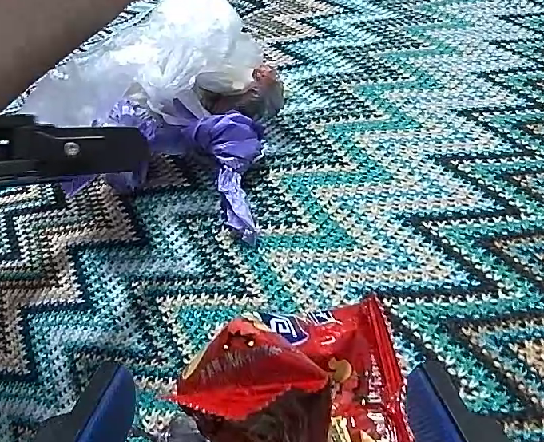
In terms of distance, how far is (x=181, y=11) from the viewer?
24.0 cm

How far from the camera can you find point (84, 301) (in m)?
0.23

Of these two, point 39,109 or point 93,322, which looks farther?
point 39,109

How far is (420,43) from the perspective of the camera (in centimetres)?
31.3

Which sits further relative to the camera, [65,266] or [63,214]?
[63,214]

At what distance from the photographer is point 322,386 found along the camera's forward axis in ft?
0.34

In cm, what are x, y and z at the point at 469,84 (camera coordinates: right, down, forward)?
(11.7, -8.3, 26.9)

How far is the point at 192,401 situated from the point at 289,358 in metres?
0.03

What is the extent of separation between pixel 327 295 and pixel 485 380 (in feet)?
0.23

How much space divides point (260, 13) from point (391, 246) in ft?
0.97

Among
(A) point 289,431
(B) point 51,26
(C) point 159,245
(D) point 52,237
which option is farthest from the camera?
(B) point 51,26

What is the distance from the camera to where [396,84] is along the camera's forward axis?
0.28 metres

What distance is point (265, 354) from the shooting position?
0.11 meters

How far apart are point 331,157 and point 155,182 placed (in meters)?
0.10

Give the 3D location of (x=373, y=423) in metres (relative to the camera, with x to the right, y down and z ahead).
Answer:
(0.032, 0.063, 0.143)

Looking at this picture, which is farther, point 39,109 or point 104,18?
point 104,18

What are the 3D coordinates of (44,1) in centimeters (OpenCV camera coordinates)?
(-28.3, -27.8, 52.3)

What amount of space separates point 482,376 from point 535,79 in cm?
19.7

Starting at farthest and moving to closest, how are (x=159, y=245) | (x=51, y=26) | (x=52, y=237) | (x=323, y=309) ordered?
(x=51, y=26)
(x=52, y=237)
(x=159, y=245)
(x=323, y=309)

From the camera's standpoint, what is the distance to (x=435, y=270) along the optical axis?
188 millimetres

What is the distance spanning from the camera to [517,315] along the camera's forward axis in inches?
6.41

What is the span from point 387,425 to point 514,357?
0.05m

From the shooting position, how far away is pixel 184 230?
0.24 m
